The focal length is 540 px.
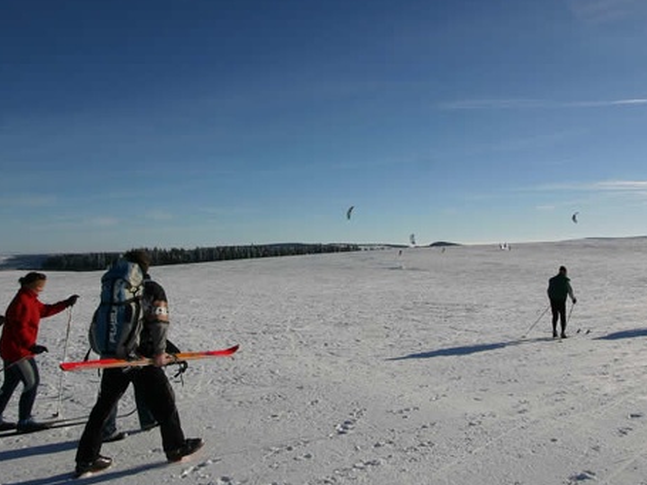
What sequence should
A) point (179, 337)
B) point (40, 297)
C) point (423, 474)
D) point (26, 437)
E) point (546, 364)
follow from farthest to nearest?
point (40, 297), point (179, 337), point (546, 364), point (26, 437), point (423, 474)

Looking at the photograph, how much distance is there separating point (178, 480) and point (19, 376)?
104 inches

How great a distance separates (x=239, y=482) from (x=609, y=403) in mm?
5062

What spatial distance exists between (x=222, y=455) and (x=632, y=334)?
11.3 metres

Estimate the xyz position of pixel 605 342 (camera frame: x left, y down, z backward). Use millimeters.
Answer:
(-6401, 2267, -12080)

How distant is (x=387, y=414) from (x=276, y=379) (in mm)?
2657

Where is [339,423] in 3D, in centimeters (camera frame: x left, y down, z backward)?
(-20, 219, -659)

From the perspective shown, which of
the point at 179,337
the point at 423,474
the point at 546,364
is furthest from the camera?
the point at 179,337

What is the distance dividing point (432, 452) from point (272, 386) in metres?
3.63

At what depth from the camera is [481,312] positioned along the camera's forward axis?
58.2ft

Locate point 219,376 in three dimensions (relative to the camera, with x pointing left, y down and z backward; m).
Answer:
(1.74, 2.26, -9.28)

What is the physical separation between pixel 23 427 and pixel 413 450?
14.3ft

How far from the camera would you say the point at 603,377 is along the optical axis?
862 cm

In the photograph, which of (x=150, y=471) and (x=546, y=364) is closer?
(x=150, y=471)

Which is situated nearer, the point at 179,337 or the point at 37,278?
the point at 37,278

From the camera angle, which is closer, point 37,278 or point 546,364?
point 37,278

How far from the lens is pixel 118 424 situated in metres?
6.75

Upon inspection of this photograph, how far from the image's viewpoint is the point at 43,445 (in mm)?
6012

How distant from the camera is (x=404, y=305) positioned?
780 inches

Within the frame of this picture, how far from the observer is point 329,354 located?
11.1 metres

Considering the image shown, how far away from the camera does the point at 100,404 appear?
16.8ft

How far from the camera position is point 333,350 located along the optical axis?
11542 millimetres

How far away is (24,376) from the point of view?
250 inches
